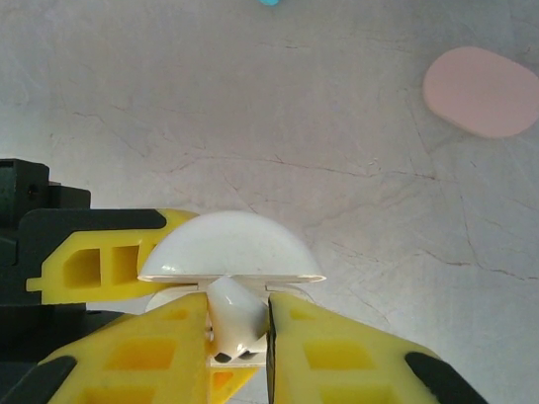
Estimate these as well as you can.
Input: With pixel rows counted downward from the top edge, which has the larger row number, the white earbud at (238, 316) or the open lid at (229, 248)?
Output: the white earbud
Input: Zoomed in at the bottom of this image and scrolling up, which of the white earbud at (238, 316) or the open lid at (229, 248) comes into view first?
Output: the white earbud
Input: If you stood in front of the camera looking at it, would the pink oval case at (483, 91) be on your left?
Output: yes
